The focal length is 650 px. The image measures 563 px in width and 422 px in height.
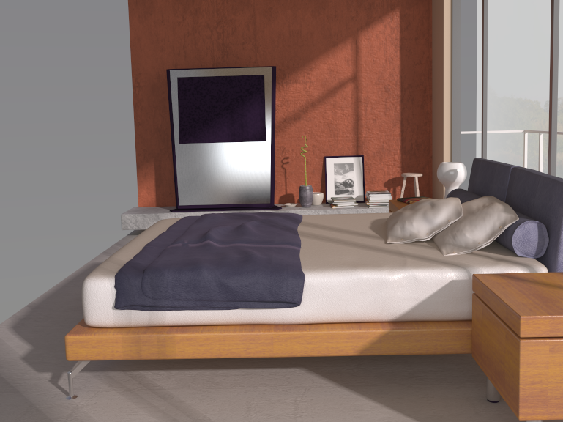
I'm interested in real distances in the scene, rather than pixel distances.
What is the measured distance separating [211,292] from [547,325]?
1.46 metres

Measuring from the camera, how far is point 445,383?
3140mm

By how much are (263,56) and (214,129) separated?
108 centimetres

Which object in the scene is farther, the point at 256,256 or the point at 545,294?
the point at 256,256

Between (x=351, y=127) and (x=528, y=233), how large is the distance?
4529 mm

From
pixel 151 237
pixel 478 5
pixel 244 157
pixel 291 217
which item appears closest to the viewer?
pixel 151 237

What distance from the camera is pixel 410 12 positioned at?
7.36 meters

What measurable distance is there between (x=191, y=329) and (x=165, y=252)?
1.72ft

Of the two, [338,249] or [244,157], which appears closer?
[338,249]

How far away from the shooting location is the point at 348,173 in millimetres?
7592

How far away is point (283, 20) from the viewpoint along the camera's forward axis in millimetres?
7407

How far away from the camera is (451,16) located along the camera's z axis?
680 cm

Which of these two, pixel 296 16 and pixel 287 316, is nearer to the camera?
pixel 287 316

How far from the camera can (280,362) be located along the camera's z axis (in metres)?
3.47

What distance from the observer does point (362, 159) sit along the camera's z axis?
759cm

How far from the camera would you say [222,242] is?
144 inches

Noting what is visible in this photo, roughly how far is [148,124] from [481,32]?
1928 cm

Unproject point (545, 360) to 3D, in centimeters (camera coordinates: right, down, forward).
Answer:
(94, 53, 233)

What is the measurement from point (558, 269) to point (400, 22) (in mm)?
4927

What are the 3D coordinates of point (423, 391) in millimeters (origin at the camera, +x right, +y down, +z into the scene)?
(662, 841, 3056)

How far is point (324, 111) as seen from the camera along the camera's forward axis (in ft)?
24.7

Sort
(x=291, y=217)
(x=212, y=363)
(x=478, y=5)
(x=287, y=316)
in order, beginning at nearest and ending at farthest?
(x=287, y=316) → (x=212, y=363) → (x=291, y=217) → (x=478, y=5)

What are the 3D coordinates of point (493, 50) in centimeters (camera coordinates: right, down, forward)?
(777, -588, 2355)
